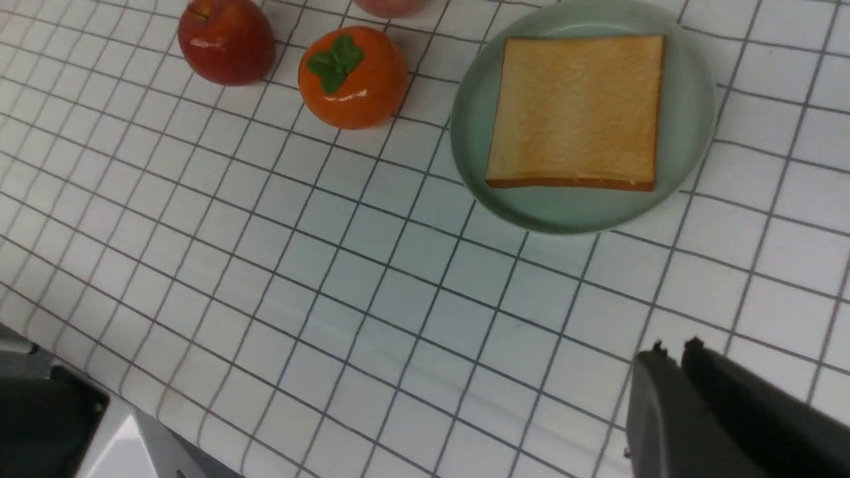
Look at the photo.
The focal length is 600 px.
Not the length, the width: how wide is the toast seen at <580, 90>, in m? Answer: Best guess: 0.109 metres.
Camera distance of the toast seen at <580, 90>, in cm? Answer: 41.5 centimetres or so.
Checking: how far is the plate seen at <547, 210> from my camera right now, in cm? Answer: That's 43.2 centimetres.
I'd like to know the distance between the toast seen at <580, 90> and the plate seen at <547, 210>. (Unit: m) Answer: roughly 0.085 metres
